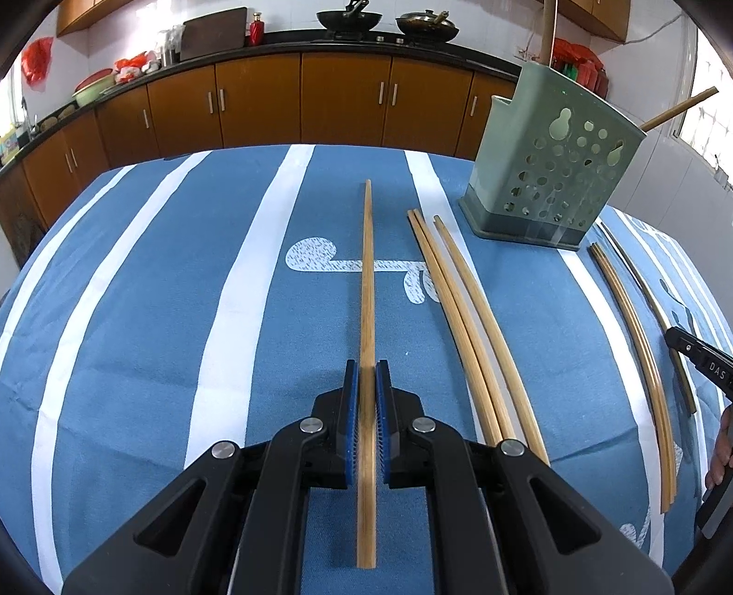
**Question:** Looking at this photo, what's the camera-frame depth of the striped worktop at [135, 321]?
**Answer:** Approximately 13.1 centimeters.

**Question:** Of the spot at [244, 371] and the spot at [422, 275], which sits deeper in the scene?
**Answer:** The spot at [422, 275].

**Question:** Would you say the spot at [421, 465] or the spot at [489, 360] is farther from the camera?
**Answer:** I'd go with the spot at [489, 360].

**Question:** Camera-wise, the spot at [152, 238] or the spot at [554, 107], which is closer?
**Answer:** The spot at [554, 107] is nearer.

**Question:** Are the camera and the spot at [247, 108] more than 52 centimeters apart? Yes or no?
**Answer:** Yes.

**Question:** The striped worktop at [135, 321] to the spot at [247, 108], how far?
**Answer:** 126.1 centimeters

